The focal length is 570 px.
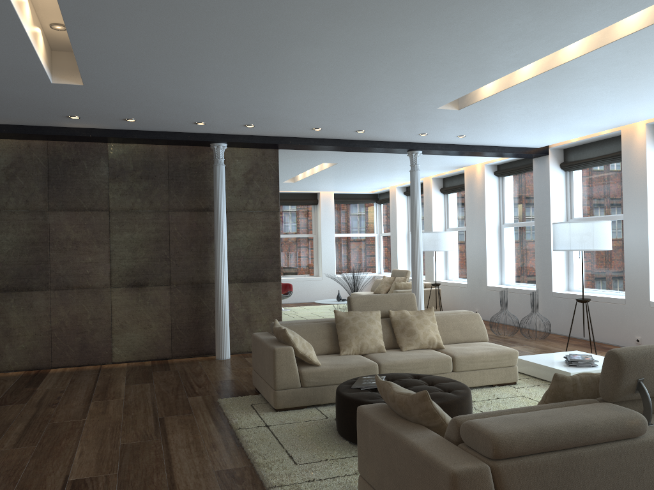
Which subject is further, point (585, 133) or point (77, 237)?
point (585, 133)

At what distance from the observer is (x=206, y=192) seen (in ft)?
25.7

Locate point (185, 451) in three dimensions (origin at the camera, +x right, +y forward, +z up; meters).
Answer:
(-1.03, 4.11, -1.50)

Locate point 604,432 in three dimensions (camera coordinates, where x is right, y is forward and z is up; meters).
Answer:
(1.18, 2.41, -0.80)

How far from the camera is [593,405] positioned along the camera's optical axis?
2.63 metres

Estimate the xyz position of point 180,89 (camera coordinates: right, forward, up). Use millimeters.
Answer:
(-1389, 5367, 1480)

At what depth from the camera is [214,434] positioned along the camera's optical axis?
177 inches

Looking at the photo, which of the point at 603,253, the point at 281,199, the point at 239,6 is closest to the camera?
the point at 239,6

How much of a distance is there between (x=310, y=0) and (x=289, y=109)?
9.00 ft

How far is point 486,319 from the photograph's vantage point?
35.7 ft

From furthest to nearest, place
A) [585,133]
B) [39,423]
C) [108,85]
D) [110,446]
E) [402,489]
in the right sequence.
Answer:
1. [585,133]
2. [108,85]
3. [39,423]
4. [110,446]
5. [402,489]

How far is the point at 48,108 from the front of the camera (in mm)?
5967

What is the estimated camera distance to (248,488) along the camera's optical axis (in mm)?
3451

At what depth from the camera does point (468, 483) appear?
7.18 ft

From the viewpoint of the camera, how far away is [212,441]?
4.31 metres

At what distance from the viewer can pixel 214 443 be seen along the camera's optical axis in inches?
168

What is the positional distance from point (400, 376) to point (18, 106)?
471 centimetres

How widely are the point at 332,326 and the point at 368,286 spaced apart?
1015cm

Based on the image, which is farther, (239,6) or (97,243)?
(97,243)

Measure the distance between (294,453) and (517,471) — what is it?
204 cm

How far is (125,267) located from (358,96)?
3.89m

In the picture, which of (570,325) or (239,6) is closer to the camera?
(239,6)

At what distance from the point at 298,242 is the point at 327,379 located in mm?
10612
